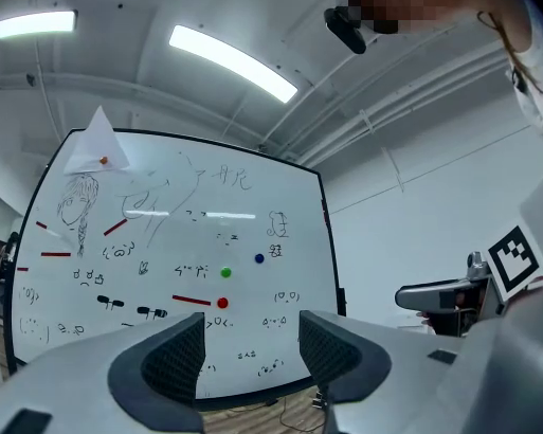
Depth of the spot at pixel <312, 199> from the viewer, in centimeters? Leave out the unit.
72.7
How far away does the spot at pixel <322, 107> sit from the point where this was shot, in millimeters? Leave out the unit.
2164
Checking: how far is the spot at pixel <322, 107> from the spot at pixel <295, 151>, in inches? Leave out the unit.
32.3
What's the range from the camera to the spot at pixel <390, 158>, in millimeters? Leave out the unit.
1802
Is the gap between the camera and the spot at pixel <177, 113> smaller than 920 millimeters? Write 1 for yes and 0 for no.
0
